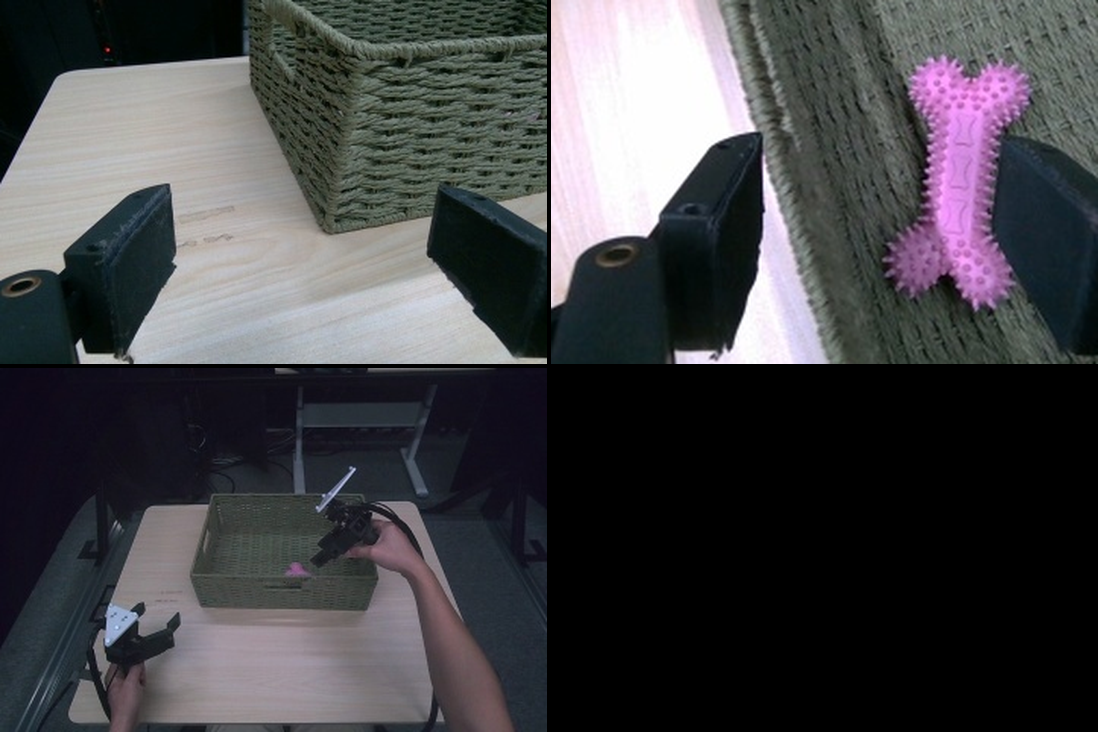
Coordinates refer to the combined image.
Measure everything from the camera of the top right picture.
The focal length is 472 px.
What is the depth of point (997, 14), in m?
0.26
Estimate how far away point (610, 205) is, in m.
0.28
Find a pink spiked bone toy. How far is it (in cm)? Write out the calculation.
Location: (960, 182)
Opposite edges: (948, 275), (970, 76)
Size in pixels = √((970 - 948)² + (275 - 76)²) = 200 px
True size ≈ 9.3 cm
Distance = focal length × true size / size in pixels = 472 × 9.3 / 200 = 21.9 cm
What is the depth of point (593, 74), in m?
0.30
